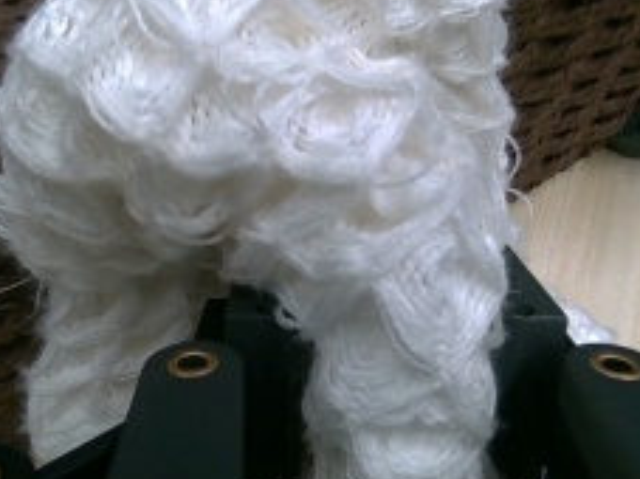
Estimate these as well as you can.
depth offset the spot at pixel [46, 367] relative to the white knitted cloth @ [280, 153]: 2.7 centimeters
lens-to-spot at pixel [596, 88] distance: 19.2 centimeters
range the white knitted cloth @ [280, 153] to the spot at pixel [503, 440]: 4.6 centimeters
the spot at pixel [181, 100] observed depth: 6.5 centimeters
